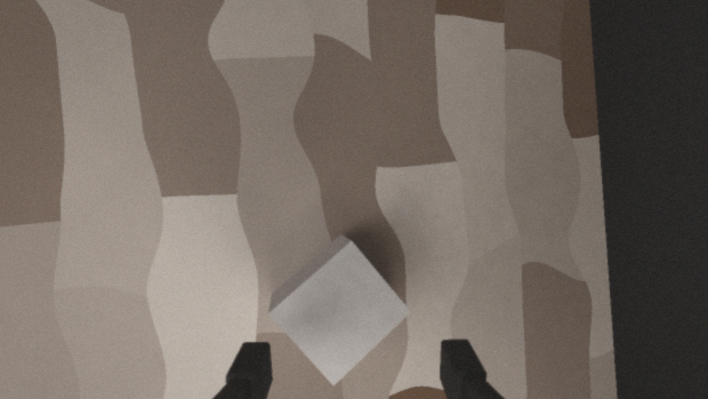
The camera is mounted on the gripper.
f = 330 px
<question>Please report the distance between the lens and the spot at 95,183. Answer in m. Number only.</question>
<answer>0.163</answer>
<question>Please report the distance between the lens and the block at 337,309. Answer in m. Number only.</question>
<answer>0.154</answer>
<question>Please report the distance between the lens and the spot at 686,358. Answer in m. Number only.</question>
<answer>0.469</answer>
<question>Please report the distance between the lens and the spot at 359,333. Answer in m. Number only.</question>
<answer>0.156</answer>
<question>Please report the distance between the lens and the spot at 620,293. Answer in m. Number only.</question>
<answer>0.556</answer>
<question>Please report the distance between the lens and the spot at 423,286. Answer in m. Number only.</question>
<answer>0.196</answer>
